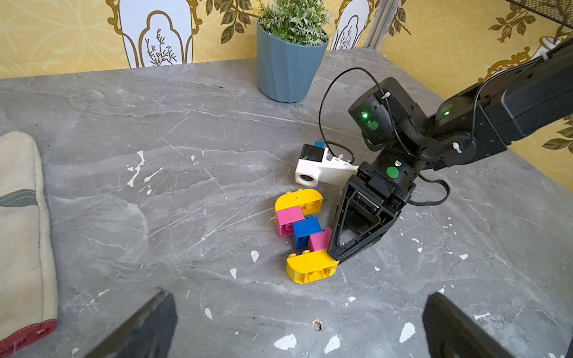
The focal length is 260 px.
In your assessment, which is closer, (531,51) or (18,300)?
(18,300)

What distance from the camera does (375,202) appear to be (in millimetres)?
292

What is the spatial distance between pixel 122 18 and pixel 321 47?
1.165ft

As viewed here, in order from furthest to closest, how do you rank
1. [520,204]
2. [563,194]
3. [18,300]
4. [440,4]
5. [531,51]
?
[440,4], [531,51], [563,194], [520,204], [18,300]

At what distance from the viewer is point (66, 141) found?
358 millimetres

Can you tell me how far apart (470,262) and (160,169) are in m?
0.457

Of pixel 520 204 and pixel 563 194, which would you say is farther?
pixel 563 194

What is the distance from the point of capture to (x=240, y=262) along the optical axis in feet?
0.997

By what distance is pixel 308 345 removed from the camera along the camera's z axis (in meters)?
0.266

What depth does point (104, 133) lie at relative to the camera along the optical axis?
379mm

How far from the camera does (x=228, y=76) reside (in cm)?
54.2

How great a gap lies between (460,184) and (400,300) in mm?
282

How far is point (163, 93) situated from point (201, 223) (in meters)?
0.265

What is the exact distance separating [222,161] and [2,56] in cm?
37.1

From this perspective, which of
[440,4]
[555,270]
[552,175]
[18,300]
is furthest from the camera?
[440,4]

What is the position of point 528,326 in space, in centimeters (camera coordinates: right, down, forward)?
(30.7, 17.5, 32.5)

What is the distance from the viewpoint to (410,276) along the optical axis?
335 mm

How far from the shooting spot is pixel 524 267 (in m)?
0.383

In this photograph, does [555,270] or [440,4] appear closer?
[555,270]

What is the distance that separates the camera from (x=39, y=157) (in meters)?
0.324

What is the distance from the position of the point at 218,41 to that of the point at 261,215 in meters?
0.422

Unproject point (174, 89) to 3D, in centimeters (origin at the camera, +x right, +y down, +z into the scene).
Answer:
(-20.9, -15.8, 47.6)

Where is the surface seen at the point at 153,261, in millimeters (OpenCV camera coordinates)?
(-142, 81, 286)
